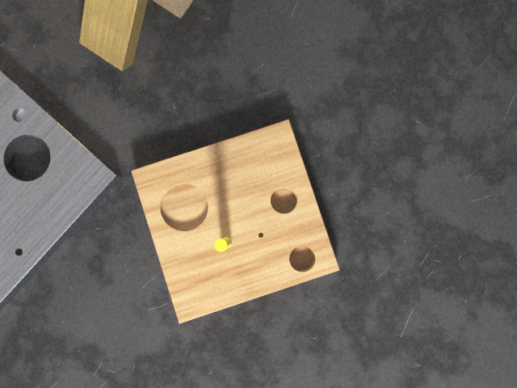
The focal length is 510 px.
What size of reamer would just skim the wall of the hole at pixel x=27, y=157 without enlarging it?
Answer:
4 cm
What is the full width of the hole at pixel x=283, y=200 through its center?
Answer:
2 cm
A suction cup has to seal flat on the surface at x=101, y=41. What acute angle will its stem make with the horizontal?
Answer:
41°
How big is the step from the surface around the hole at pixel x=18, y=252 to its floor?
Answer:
1 cm
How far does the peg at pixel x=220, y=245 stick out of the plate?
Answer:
6 cm
